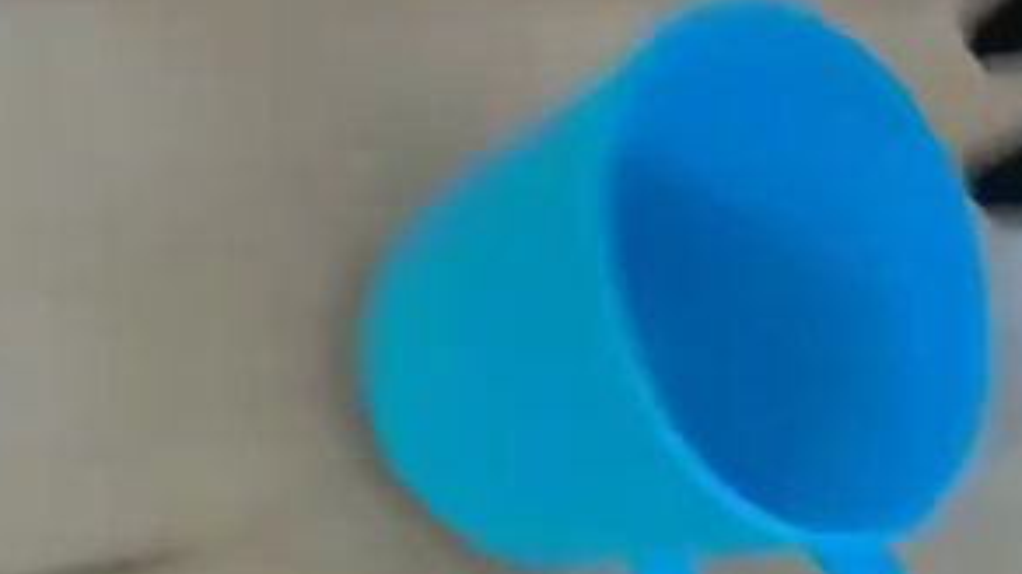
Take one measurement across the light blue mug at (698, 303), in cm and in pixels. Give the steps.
Real span: about 9.6 cm
Edge pixels: (591, 566), (815, 18)
Span in the image = sqrt((815 - 591)^2 + (566 - 18)^2) = 592 px
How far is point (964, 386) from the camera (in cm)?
19.5
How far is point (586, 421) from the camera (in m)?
0.161
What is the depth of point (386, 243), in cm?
23.1
